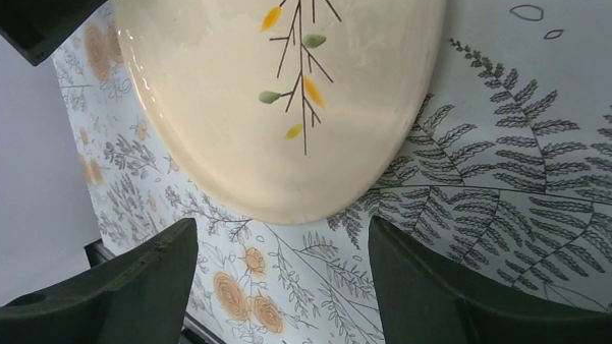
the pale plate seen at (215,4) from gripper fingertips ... 11.6 cm
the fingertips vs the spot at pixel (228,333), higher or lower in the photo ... higher
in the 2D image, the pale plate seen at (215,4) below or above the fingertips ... above
